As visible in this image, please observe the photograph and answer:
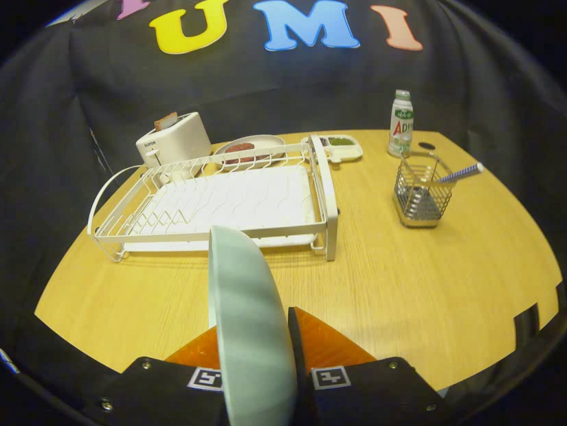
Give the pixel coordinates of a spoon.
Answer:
[458,175]

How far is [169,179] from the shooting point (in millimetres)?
499

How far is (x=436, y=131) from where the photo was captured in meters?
0.750

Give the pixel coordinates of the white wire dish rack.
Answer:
(220,204)

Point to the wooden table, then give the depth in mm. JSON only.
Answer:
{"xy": [413, 290], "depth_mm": 220}

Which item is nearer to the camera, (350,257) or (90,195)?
(350,257)

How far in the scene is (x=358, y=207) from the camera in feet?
1.188

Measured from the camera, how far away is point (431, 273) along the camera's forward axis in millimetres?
232

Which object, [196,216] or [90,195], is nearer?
[196,216]

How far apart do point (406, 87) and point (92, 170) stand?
4.481 feet

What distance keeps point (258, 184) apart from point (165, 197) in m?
0.218

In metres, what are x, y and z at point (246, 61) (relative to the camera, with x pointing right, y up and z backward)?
(-0.121, 0.608, -0.608)

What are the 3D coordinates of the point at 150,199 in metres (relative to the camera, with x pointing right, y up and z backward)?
(-0.315, 0.039, -0.468)

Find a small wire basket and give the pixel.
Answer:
(418,197)

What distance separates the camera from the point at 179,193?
0.472 meters

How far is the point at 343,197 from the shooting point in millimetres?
393

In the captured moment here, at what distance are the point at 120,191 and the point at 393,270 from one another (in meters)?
0.756

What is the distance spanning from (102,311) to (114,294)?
0.133ft

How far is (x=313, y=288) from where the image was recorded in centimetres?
24.8

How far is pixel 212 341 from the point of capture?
9.1 cm

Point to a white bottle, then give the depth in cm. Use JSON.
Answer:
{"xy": [401, 124], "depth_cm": 42.6}

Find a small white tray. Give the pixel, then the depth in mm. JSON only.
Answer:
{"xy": [341, 151], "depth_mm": 539}

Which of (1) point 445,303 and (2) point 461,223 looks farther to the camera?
(2) point 461,223
